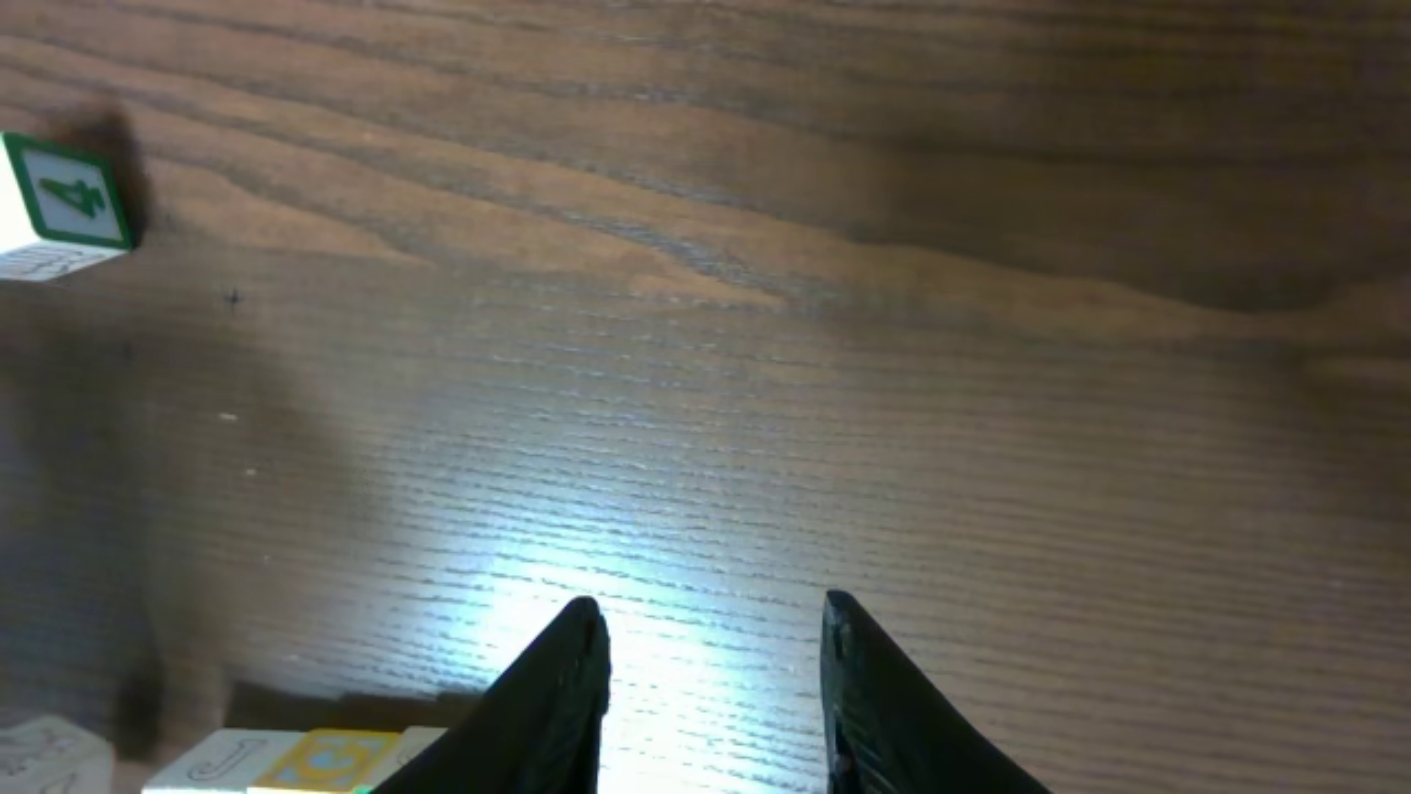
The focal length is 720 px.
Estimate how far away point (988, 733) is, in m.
0.202
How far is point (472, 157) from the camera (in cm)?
20.2
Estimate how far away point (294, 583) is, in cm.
21.6
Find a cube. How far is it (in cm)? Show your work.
Location: (67, 232)
Edge pixels: (66, 146), (66, 272)
Size in the image = 272 − 146 = 126 px
Physical size ≈ 3.5 cm
Distance from the camera = focal length × physical size ÷ size in the image = 720 × 3.5 ÷ 126 = 20.0 cm
